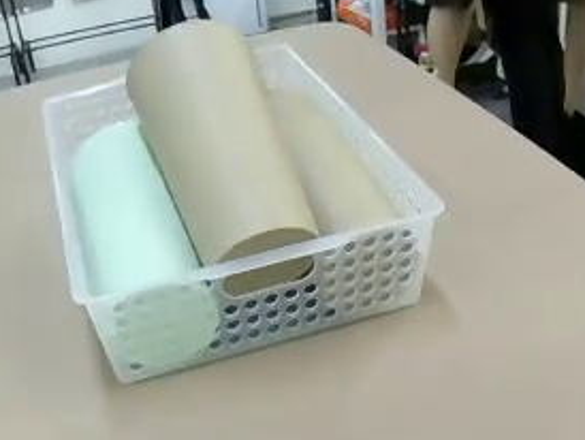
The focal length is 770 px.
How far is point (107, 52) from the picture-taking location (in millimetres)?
3837

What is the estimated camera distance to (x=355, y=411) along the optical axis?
1.312ft

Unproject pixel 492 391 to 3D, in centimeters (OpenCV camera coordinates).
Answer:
(10.8, 9.0, 40.1)

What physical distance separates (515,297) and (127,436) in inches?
9.79

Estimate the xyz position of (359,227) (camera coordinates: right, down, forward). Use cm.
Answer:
(3.7, 0.4, 43.0)

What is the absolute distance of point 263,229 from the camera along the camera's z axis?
0.39 meters

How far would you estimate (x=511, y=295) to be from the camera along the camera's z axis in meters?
0.47

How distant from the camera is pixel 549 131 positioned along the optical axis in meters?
2.10

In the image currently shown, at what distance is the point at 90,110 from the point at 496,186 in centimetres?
32.9

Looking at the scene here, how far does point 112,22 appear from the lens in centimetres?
378.0

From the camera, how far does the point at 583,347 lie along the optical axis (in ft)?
1.39

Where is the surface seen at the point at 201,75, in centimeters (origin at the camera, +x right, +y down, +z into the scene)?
(-5.1, -8.3, 43.9)

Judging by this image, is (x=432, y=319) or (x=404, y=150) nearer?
(x=432, y=319)

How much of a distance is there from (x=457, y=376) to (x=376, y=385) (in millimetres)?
45

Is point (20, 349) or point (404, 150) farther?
point (404, 150)

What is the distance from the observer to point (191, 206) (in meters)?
0.41

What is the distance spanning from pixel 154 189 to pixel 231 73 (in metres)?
0.08

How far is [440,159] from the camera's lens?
648mm

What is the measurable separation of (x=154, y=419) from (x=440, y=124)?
42.0 cm

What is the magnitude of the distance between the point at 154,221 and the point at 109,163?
6.5 centimetres
